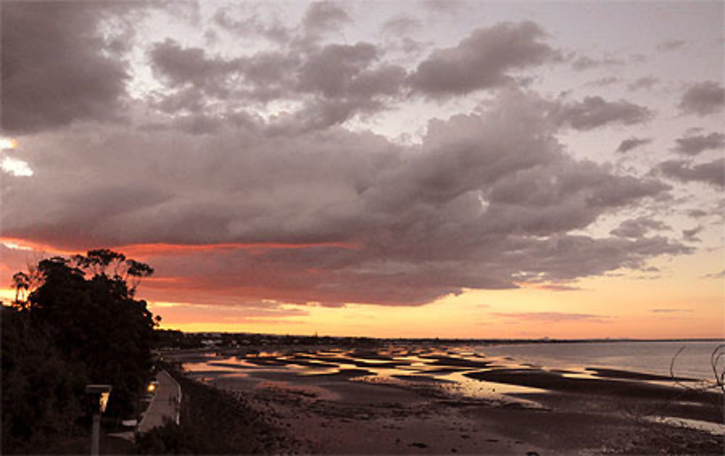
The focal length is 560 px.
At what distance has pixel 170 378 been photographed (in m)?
51.9

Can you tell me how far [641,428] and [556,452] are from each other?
9792 millimetres

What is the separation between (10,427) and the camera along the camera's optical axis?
20.2 meters

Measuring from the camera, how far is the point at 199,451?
22750mm

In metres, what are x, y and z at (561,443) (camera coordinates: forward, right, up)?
(33.03, 11.79, -12.76)

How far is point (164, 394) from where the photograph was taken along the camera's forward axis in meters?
40.4

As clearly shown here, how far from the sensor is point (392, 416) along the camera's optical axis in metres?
40.7

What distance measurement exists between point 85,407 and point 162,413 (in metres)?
7.55

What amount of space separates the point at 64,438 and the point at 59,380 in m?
2.30

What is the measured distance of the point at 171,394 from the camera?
40.0 meters

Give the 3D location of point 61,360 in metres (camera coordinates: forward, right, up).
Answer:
(23.20, -12.53, -5.52)

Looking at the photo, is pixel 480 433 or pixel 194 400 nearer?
pixel 480 433

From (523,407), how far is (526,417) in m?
4.86

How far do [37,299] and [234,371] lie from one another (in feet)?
177

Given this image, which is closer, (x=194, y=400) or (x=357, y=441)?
(x=357, y=441)

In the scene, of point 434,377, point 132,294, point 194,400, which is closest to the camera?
point 132,294

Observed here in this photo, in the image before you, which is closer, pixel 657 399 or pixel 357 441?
pixel 357 441

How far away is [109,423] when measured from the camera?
2819 centimetres

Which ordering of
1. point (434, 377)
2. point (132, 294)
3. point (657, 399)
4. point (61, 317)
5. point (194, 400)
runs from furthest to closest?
point (434, 377) → point (657, 399) → point (194, 400) → point (132, 294) → point (61, 317)

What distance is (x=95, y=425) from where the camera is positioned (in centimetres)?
1778

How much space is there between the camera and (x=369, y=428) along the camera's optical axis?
117 ft

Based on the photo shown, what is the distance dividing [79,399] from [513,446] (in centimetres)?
2290

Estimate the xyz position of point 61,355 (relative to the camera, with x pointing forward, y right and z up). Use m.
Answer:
(26.88, -14.48, -6.15)
